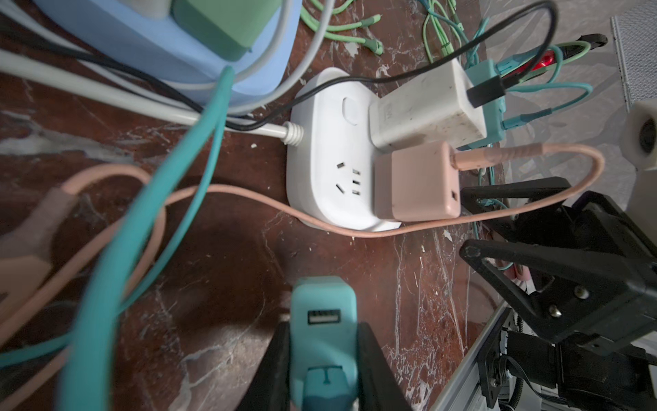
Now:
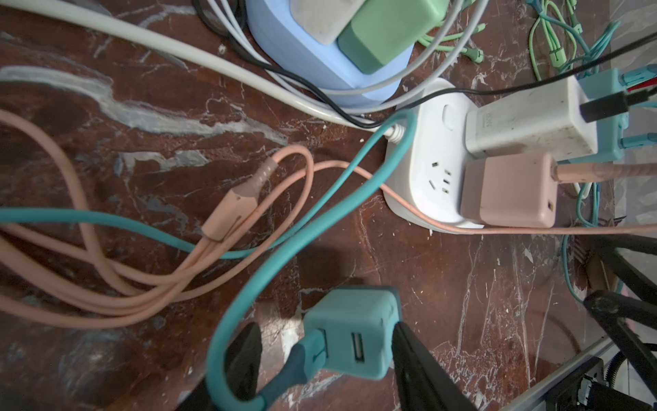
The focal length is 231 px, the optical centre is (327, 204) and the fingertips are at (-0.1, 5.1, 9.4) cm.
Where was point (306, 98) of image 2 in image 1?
[154, 96]
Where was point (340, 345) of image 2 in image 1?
out of view
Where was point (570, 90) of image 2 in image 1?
[456, 75]
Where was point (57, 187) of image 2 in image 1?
out of view
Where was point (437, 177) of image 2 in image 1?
[345, 179]
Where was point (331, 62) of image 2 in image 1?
[170, 44]
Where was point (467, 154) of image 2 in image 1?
[375, 150]
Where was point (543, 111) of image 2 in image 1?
[436, 98]
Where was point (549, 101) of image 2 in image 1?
[439, 88]
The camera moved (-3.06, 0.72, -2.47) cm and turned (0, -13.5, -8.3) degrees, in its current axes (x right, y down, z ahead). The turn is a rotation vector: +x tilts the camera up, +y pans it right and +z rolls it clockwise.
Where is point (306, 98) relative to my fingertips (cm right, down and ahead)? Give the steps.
In image 1: (154, 96)
Lens distortion: small
With the camera's turn undone = (154, 96) rotated by (0, 13.5, 8.3) degrees = (242, 92)
Disparity in x = 242 - 306 = -64 px
Pixels from centre = 242 - 327 = -85 px
Depth = (focal length * move right - pixels from centre * move ahead) / disparity = (231 * (-3.06) - (-85) * (-2.47)) / (-64) = (-706.86 - 209.95) / (-64) = -916.81 / (-64) = 14.3 cm
Right of the camera ≈ -1.3 cm
Down from the camera ≈ -6.1 cm
From the fingertips = (right, down, depth) - fingertips = (-1.3, -6.1, 14.3) - (-0.1, 5.1, 9.4) = (-1.2, -11.2, 4.9) cm
Between the fingers? no
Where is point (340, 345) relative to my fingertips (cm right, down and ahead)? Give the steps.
In image 1: out of view, so can't triangulate
Estimated depth ≈ 10.3 cm
Right of the camera ≈ 0.6 cm
Down from the camera ≈ 5.9 cm
From the fingertips = (right, down, depth) - fingertips = (0.6, 5.9, 10.3) - (-0.1, 5.1, 9.4) = (0.7, 0.8, 0.9) cm
Between the fingers? maybe
